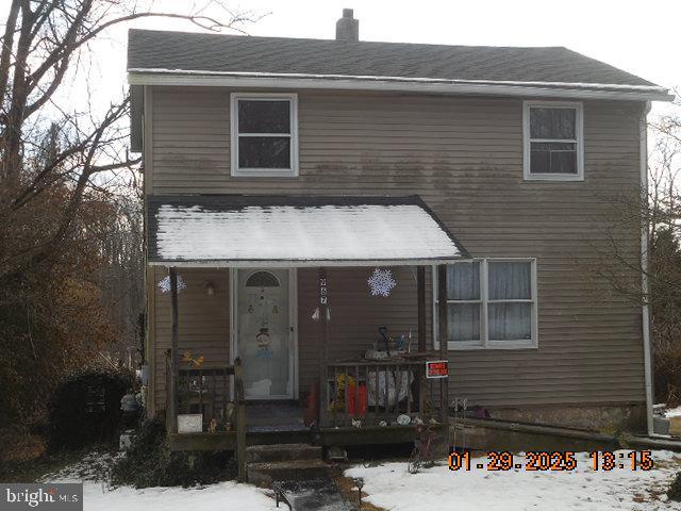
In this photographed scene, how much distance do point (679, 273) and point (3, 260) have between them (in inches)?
434

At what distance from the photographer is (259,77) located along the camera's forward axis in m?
12.1

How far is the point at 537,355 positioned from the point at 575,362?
0.67m

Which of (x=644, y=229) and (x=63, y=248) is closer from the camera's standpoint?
(x=644, y=229)

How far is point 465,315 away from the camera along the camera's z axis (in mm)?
12977

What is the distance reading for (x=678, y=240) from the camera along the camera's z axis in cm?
1105

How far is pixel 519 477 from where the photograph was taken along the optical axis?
9.75 meters

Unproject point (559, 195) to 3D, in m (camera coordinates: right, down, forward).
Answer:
(3.66, -1.01, 13.23)

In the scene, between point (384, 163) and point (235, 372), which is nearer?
point (235, 372)

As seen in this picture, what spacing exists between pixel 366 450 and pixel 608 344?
4.78 m

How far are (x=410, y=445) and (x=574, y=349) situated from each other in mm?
3649

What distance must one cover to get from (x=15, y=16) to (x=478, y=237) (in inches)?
452

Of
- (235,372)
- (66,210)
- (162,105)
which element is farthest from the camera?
(66,210)

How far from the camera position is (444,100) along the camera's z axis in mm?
13000

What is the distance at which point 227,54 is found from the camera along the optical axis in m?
13.6

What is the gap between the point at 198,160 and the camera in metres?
12.3

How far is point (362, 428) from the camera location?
10562mm

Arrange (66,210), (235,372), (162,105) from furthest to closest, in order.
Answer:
(66,210) → (162,105) → (235,372)

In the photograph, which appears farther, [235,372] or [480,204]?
[480,204]

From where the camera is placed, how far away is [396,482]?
9.55 metres

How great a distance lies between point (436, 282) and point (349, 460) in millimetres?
3369

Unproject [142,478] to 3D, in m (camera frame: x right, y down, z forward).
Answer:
(-2.54, 2.86, 10.15)

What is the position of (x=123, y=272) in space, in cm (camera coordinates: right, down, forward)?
(-928, 71, 3391)
